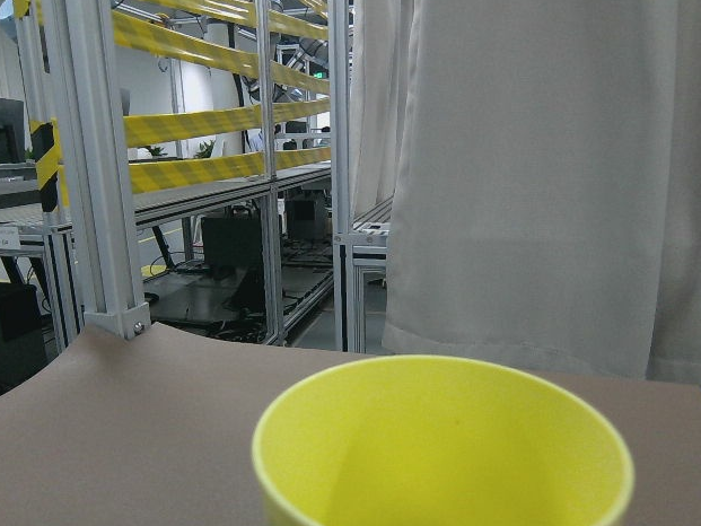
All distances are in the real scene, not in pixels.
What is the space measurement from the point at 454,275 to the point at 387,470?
76.6 centimetres

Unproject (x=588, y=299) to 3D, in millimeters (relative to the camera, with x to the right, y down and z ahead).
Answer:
(385, 59, 847)

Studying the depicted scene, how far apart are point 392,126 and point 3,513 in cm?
117.8

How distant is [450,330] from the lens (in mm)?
930

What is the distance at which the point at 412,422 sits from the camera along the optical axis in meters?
0.158

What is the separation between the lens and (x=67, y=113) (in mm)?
355

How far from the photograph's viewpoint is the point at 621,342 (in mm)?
825

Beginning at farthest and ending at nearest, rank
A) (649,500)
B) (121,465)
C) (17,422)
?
(17,422), (121,465), (649,500)

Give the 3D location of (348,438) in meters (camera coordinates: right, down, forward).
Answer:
(-0.001, 0.052, 0.154)

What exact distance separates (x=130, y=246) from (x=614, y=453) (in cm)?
35.5

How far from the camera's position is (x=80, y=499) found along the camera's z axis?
0.239m

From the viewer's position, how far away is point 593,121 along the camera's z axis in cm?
79.9

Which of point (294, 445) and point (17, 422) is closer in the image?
point (294, 445)

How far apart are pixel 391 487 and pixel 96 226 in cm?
29.7

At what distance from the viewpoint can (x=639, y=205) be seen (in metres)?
0.777

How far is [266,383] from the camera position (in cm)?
34.3

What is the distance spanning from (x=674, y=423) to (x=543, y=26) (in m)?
0.697

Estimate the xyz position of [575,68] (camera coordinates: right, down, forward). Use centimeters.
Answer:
(34.1, -29.6, 79.7)

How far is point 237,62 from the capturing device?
1.923m

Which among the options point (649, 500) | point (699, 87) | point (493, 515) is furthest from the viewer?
point (699, 87)

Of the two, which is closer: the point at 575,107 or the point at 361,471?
the point at 361,471

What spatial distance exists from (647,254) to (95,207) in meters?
0.747

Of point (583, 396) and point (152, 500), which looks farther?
point (583, 396)
